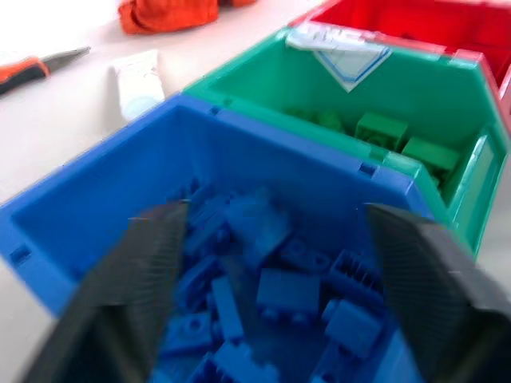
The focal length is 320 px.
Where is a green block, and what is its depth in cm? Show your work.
Position in the image: (380, 131)
Opposite edges: (357, 123), (403, 138)
Size in the image = sqrt((403 - 357)^2 + (138 - 123)^2) = 48 px
True size ≈ 3.6 cm
Distance = focal length * true size / size in the image = 320 * 3.6 / 48 = 24.0 cm
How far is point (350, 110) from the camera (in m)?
0.26
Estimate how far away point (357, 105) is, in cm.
25.5
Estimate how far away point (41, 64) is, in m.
0.41
